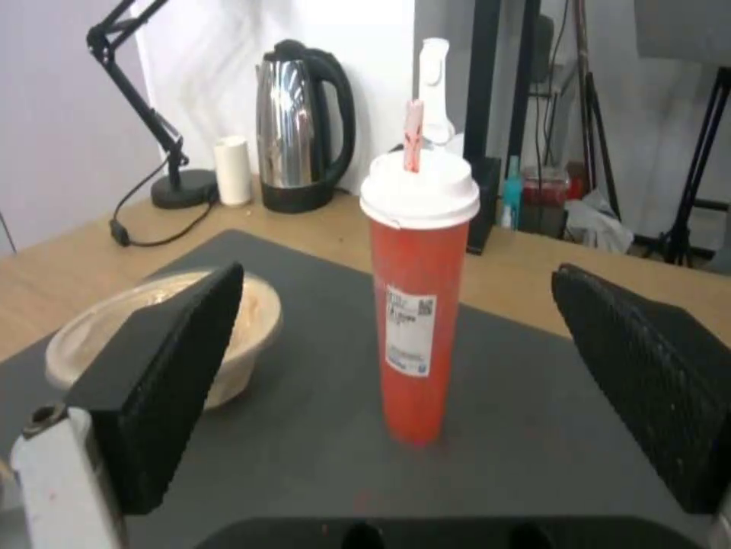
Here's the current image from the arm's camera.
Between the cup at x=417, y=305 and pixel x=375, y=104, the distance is 0.540 m.
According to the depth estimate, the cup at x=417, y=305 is 0.275 m from the camera.
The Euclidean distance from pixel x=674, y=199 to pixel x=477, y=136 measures 2.437 m.
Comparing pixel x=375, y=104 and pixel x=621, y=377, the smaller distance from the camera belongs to pixel x=621, y=377.
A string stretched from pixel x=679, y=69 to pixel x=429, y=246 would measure 2.782 m.
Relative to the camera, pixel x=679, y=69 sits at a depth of 2.177 m.
